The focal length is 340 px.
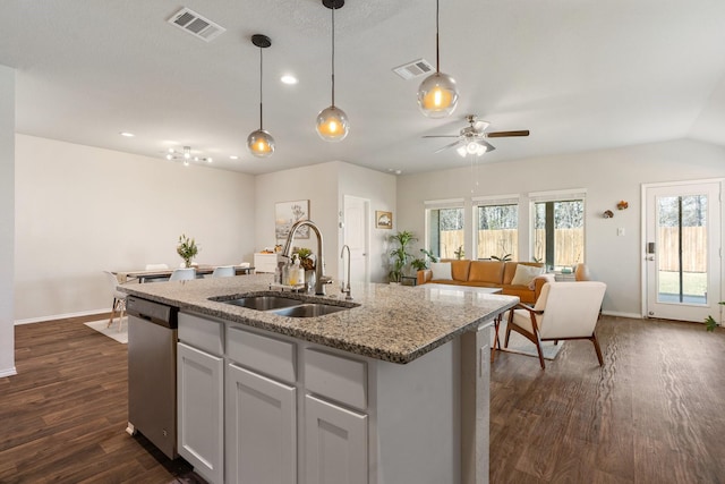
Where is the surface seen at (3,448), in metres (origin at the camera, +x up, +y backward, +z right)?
(-1.21, -2.02, -2.10)

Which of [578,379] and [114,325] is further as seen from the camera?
[114,325]

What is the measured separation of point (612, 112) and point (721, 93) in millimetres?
895

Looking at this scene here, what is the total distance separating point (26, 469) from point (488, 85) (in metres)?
4.36

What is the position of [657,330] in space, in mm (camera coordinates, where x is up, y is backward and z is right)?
(-1205, -4695, 4025)

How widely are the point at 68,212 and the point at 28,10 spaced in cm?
398

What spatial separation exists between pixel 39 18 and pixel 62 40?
242 millimetres

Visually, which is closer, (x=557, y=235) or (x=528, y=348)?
(x=528, y=348)

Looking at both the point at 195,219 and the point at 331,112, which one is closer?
the point at 331,112

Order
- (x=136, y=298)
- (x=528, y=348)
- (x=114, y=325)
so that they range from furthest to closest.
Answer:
(x=114, y=325) → (x=528, y=348) → (x=136, y=298)

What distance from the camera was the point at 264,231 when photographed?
25.5ft

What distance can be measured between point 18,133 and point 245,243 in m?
3.98

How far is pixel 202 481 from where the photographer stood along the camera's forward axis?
1.74 meters

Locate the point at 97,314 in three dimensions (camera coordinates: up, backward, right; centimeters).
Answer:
(-118, -559, -430)

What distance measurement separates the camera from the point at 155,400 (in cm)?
192

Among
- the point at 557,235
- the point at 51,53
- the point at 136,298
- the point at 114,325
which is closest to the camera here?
the point at 136,298

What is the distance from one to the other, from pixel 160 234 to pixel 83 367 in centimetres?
354

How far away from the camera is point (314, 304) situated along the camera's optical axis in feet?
6.07

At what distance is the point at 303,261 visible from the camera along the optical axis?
206cm

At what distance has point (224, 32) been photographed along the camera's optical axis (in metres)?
2.50

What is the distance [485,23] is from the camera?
241cm

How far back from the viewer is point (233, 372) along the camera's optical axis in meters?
1.47

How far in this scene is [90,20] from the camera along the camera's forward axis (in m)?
2.40
